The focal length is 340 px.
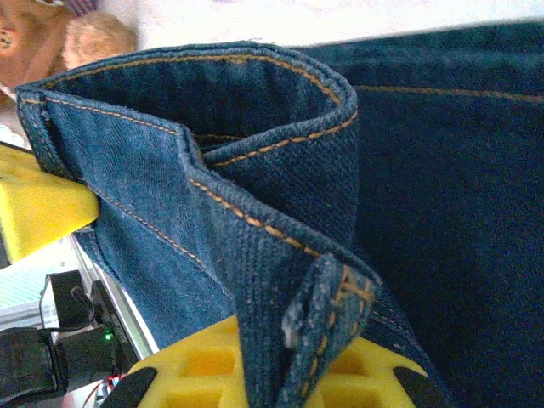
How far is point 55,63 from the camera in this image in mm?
376

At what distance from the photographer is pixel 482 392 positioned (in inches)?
4.96

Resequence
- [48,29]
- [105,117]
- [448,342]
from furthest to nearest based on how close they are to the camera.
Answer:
[48,29], [448,342], [105,117]

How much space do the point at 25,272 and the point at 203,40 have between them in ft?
2.063

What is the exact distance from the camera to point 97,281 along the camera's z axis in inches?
18.81

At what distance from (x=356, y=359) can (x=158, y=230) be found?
78 mm

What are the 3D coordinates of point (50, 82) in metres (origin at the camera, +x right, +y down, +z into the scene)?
(-0.086, -0.049, 0.131)

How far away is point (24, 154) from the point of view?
0.521ft

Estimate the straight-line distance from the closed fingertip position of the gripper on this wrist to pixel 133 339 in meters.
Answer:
0.371

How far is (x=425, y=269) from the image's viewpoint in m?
0.139

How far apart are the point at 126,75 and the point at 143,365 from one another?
0.355ft

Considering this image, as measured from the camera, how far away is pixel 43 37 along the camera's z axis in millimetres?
365

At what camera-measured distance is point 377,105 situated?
150 millimetres

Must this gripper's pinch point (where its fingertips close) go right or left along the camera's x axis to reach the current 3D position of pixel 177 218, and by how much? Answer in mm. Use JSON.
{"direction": "left", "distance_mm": 30}

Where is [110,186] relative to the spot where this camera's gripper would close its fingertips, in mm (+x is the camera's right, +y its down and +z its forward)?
(-62, -42, 34)

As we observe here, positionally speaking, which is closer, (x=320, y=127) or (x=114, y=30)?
(x=320, y=127)

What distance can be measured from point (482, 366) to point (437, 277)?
0.036m

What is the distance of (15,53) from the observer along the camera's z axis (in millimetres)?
361

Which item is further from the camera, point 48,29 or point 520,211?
point 48,29

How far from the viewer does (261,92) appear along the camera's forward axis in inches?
4.18

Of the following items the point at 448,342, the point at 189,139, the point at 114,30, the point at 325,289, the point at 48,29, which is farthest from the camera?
the point at 48,29

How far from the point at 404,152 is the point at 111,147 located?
4.56 inches

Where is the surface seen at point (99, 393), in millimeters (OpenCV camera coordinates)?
(-221, 248, 434)

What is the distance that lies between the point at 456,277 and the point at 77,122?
0.512 ft

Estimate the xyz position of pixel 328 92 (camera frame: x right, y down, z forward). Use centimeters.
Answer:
(1.5, -2.9, 8.5)

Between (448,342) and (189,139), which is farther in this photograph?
(448,342)

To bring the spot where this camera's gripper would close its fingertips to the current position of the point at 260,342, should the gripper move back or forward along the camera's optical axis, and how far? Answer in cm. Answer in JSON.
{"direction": "back", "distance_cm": 3.3}
